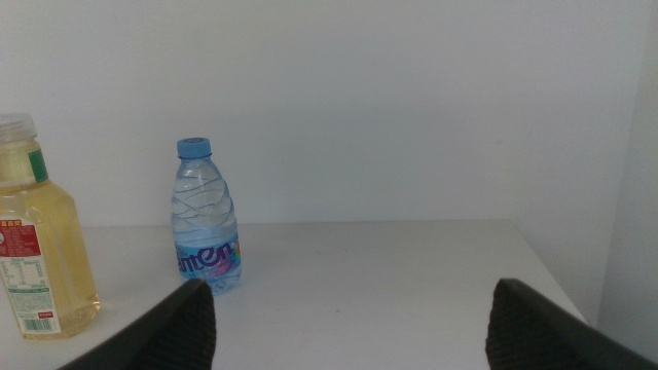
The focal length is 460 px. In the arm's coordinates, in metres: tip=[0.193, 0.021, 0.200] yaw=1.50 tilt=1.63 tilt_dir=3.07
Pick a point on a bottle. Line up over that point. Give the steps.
Bottle: pixel (204, 222)
Spot straight below the gripper: below the picture
Gap right in the picture: about -0.137 m
Gap up in the picture: about 0.330 m
Picture right, in the arm's axes = (cos(yaw), sin(yaw)) = (cos(1.50), sin(1.50)) = (0.071, 0.997)
Picture up, in the arm's axes = (-sin(yaw), cos(yaw)) = (-0.997, 0.071)
Move = gap right * picture right + gap up * picture up = -0.137 * (0.071, 0.997) + 0.330 * (-0.997, 0.071) = (-0.339, -0.113) m
Target = tip + move = (0.193, 0.021) + (-0.339, -0.113) = (-0.146, -0.092) m
Length of the move = sqrt((-0.339)^2 + (-0.113)^2) = 0.357 m
Lined up before moving (within 0.02 m)? 0.357 >= 0.02, so no
